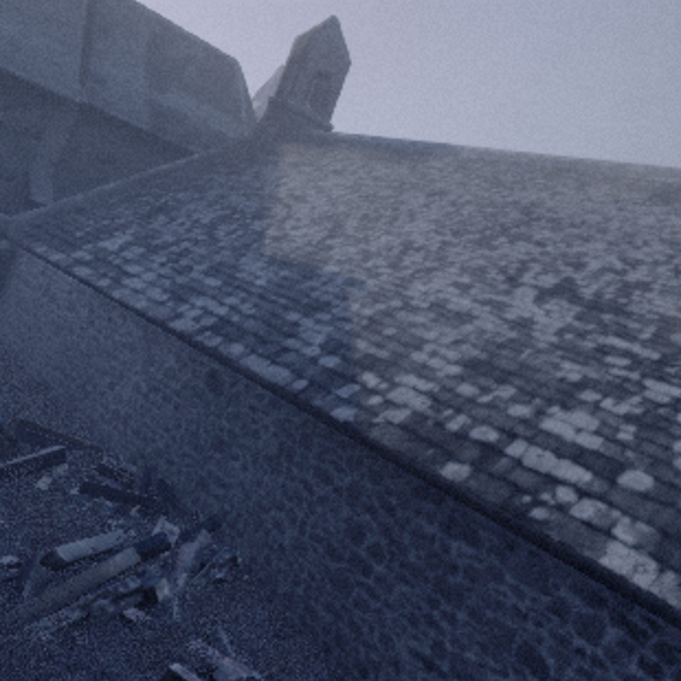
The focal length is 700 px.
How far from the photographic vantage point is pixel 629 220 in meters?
12.1

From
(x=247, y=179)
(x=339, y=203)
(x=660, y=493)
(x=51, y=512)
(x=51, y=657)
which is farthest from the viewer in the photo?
(x=247, y=179)

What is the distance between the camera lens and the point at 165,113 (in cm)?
2554

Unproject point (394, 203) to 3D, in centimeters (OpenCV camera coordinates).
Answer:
(130, -310, 1574)

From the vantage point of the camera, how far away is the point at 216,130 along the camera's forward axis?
2691cm

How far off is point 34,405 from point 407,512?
982cm

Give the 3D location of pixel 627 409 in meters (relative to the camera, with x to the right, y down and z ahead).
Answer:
(3.33, 0.81, 7.70)

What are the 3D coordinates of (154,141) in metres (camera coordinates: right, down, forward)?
(-5.94, -6.74, 25.14)

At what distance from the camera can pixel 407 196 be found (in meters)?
15.9

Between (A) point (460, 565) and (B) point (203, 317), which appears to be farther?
(B) point (203, 317)

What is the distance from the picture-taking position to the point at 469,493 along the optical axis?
7387 mm

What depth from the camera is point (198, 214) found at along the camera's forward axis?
61.0ft

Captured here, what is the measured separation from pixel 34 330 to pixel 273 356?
956 centimetres

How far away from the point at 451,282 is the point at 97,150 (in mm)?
16550

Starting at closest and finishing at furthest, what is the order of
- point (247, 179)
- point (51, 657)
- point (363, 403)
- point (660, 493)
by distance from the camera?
point (660, 493) < point (51, 657) < point (363, 403) < point (247, 179)

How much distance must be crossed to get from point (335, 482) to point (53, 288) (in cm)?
1147

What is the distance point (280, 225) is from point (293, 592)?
355 inches

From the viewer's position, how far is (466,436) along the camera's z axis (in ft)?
26.9

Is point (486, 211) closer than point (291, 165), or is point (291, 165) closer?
point (486, 211)

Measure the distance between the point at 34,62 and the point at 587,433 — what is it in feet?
68.7

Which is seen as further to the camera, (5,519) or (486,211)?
(486,211)

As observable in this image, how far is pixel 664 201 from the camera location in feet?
41.2

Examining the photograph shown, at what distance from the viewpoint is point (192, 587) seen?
934cm
